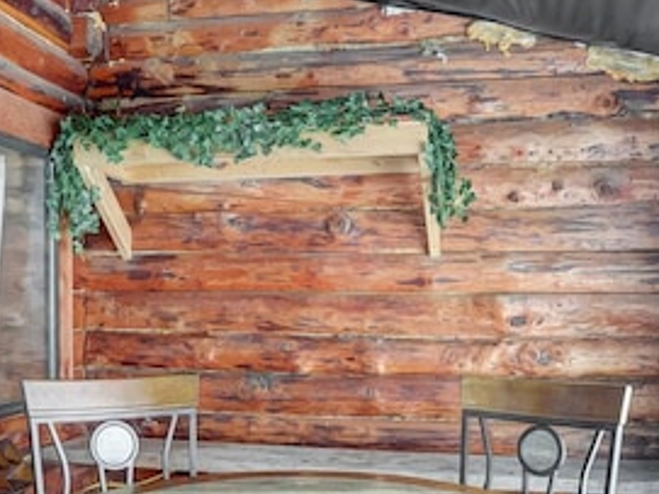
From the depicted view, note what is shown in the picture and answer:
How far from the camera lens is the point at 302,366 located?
3.26 metres

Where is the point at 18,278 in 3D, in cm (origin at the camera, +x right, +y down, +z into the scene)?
(-141, 15, 313)

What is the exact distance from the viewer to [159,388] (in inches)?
88.7

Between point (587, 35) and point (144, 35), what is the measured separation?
6.63 feet

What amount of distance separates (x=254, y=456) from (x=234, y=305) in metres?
0.73

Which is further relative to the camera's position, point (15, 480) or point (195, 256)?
point (195, 256)

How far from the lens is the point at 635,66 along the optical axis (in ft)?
9.98

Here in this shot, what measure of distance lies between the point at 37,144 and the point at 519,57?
2.13 metres

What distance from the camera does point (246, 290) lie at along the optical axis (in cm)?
333

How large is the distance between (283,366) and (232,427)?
1.26ft

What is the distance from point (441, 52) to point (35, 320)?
2.20 m

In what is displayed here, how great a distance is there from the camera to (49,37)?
10.8 feet

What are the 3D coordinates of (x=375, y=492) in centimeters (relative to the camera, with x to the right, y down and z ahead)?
(11, 63, 177)

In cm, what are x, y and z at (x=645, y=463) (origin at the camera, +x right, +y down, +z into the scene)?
(128, 89, 289)

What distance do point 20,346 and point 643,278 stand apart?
8.91ft

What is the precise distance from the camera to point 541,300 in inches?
122

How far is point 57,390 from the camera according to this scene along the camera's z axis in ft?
6.88

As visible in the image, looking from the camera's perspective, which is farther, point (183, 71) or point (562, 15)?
point (183, 71)

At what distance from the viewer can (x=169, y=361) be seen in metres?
3.38

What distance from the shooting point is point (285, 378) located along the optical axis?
327cm
